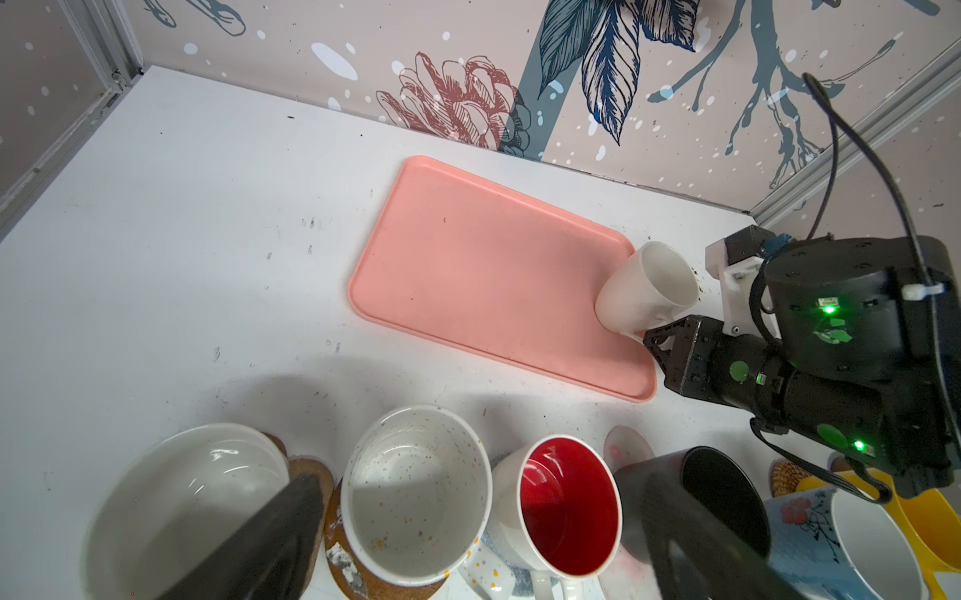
Is the brown coaster at 358,582 further left than the gripper is? Return a boolean.
Answer:
true
Do I correct left or right to get aligned with the red-inside cup?
Answer:
right
Follow the gripper's pointing line: does it get within 2 inches of the pink tray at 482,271? Return a boolean.
Answer:
false
Distance from the jaw tips to the pink tray along the approach axis? Round it.
Answer:
13 inches
